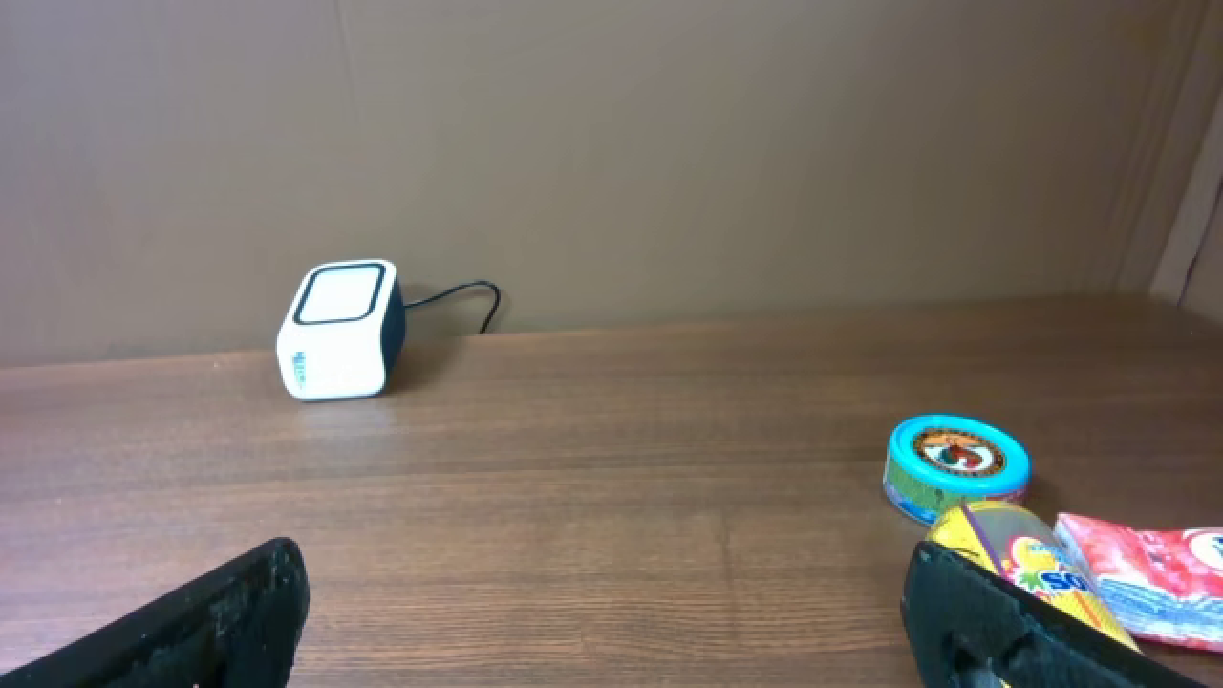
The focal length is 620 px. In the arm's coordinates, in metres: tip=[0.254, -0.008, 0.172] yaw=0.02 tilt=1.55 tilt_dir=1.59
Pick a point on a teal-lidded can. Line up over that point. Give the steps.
Teal-lidded can: pixel (958, 461)
Going straight down, the gripper lands: below the picture
Offset right in the picture ≈ 0.188 m
Offset up in the picture ≈ 0.218 m
Picture right, in the arm's axes = (cos(yaw), sin(yaw)) = (cos(0.02), sin(0.02)) = (1.000, 0.020)
Picture up, in the arm's axes = (-sin(yaw), cos(yaw)) = (-0.020, 1.000)
Move = offset right × picture right + offset up × picture up = 0.188 × (1.000, 0.020) + 0.218 × (-0.020, 1.000) = (0.184, 0.222) m
Target = tip + move = (0.254, -0.008) + (0.184, 0.222) = (0.438, 0.214) m
Length of the move = √(0.184² + 0.222²) = 0.288 m
Lined up before the move (within 0.02 m)? 0.288 ≥ 0.02, so no
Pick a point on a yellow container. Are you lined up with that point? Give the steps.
Yellow container: pixel (990, 532)
Going straight down, the gripper lands: below the picture
Offset right in the picture ≈ 0.159 m
Offset up in the picture ≈ 0.138 m
Picture right, in the arm's axes = (cos(yaw), sin(yaw)) = (cos(0.02), sin(0.02)) = (1.000, 0.020)
Picture up, in the arm's axes = (-sin(yaw), cos(yaw)) = (-0.020, 1.000)
Move = offset right × picture right + offset up × picture up = 0.159 × (1.000, 0.020) + 0.138 × (-0.020, 1.000) = (0.156, 0.141) m
Target = tip + move = (0.254, -0.008) + (0.156, 0.141) = (0.410, 0.133) m
Length of the move = √(0.156² + 0.141²) = 0.210 m
Lined up (within 0.02 m)? 0.210 ≥ 0.02, so no
